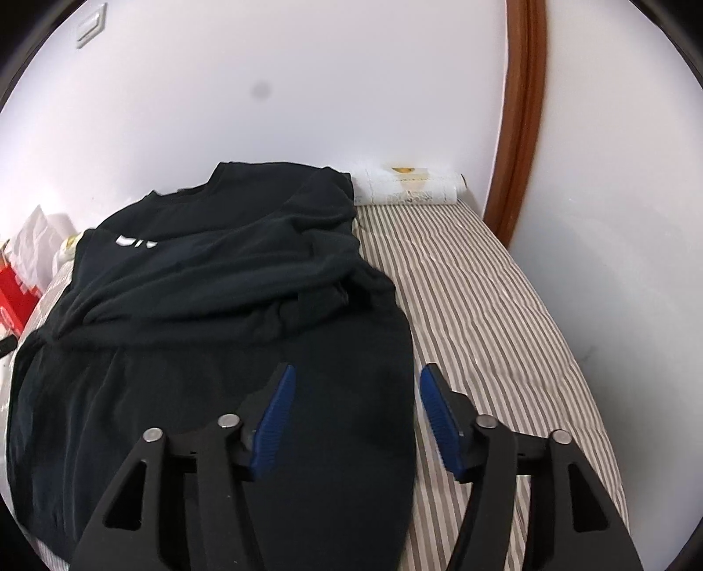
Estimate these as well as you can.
Depth estimate for the spot at pixel column 248, row 87, please. Answer in a sentence.
Answer:
From the viewpoint of this photo, the spot at pixel column 248, row 87 is 0.312 metres away.
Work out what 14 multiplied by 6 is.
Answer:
84
depth check: the spot at pixel column 429, row 305 beyond the spot at pixel column 275, row 186?
Answer:
no
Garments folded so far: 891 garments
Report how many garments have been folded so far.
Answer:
891 garments have been folded so far.
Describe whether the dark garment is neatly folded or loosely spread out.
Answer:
The dark garment is loosely spread out, with its upper part bunched and creased.
distance camera the spot at pixel column 532, row 159
Answer in a sentence.
Answer:
The scene depth at the spot at pixel column 532, row 159 is 0.387 metres.
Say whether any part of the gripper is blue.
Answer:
Yes, its fingertips are.
How much distance separates the camera from the striped bed at column 483, row 308? Answer in a sentence.
Answer:
The range from the camera to the striped bed at column 483, row 308 is 0.285 metres.
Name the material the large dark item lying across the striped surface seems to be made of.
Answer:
Fabric
